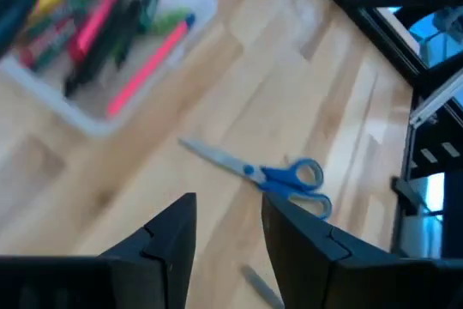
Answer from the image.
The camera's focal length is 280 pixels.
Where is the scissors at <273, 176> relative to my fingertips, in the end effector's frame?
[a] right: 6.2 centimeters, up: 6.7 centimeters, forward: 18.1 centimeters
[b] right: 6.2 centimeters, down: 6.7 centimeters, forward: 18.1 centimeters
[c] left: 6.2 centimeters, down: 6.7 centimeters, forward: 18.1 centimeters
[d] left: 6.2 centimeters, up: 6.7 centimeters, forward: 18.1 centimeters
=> b
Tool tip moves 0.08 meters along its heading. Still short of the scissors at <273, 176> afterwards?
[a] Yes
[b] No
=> a
